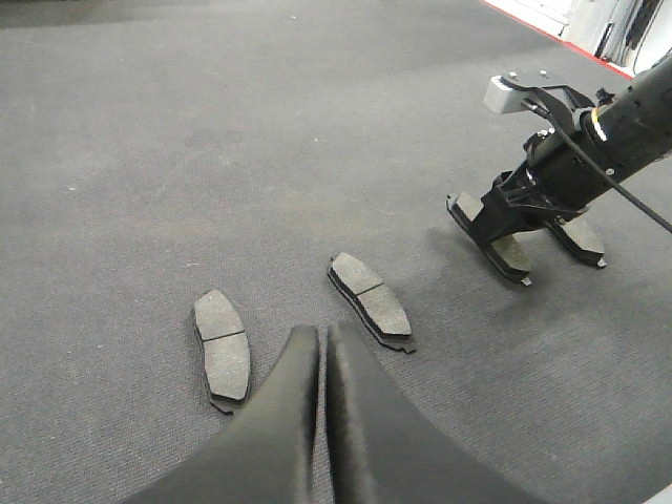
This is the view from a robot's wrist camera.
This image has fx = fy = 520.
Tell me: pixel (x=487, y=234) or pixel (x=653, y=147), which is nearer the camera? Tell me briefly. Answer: Of pixel (x=487, y=234) and pixel (x=653, y=147), nearest the camera position is pixel (x=653, y=147).
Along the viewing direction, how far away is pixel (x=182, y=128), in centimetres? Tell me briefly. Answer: Relative to the camera, pixel (x=182, y=128) sits at a depth of 62.6 cm.
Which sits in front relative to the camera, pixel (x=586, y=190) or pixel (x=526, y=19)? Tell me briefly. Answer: Of the two, pixel (x=586, y=190) and pixel (x=526, y=19), the one nearest the camera is pixel (x=586, y=190).
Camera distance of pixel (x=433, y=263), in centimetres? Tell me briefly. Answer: From where the picture was taken, pixel (x=433, y=263) is about 49.8 cm away.
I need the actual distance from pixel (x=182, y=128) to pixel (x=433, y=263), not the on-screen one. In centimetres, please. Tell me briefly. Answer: The Euclidean distance from pixel (x=182, y=128) to pixel (x=433, y=263) measures 34.0 cm.
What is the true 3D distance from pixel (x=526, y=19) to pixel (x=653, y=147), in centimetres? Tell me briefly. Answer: Measured point to point, pixel (x=526, y=19) and pixel (x=653, y=147) are 86.1 cm apart.
